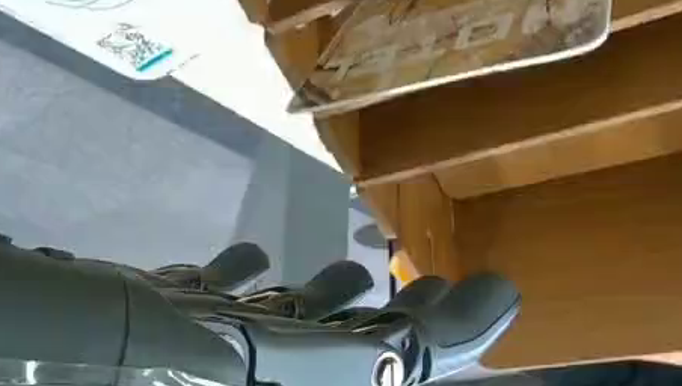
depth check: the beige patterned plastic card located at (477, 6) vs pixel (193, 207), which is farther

Pixel (193, 207).

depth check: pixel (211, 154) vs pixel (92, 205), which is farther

Pixel (92, 205).

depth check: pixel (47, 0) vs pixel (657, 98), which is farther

Pixel (47, 0).

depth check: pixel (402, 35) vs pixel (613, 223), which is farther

Pixel (613, 223).

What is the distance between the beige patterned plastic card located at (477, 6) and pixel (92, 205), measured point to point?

Just about 250.1 cm.

